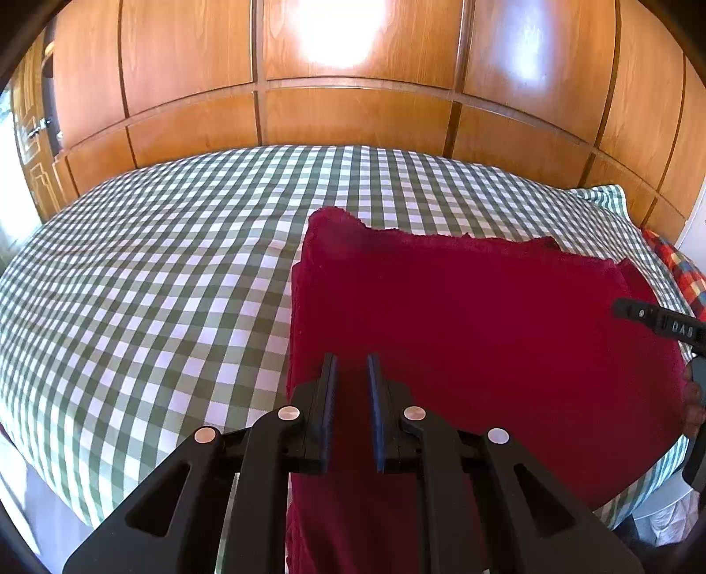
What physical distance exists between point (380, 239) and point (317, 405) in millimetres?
159

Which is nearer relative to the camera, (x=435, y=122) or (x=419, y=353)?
(x=419, y=353)

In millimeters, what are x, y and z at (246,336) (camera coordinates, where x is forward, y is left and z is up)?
(176, 72, -26)

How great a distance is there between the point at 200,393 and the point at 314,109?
1.697 feet

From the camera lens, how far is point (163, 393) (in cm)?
13.9

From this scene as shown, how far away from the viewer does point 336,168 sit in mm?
365

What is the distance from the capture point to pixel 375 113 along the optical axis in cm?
43.4

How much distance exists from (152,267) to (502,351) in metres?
0.325

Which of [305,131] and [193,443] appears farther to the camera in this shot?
[305,131]

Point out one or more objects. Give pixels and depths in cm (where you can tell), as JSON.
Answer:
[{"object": "wooden panelled wall", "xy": [353, 79], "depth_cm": 38.4}, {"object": "multicoloured checked pillow", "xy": [680, 269]}, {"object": "green-and-white checked bed", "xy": [154, 287], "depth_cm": 20.5}, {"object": "dark red cloth", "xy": [463, 318], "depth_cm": 18.4}]

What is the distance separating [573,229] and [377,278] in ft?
1.276

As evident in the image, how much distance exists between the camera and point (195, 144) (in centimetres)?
46.7

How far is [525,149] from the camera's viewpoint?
0.434 meters

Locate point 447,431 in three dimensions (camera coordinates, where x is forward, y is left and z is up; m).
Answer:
(0.069, -0.028, -0.039)

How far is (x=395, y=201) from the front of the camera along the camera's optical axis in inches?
12.43

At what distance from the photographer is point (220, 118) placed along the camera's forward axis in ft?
1.421

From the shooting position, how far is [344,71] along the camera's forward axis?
37.1cm

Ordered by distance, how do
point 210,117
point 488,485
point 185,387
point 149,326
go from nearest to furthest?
point 488,485, point 185,387, point 149,326, point 210,117
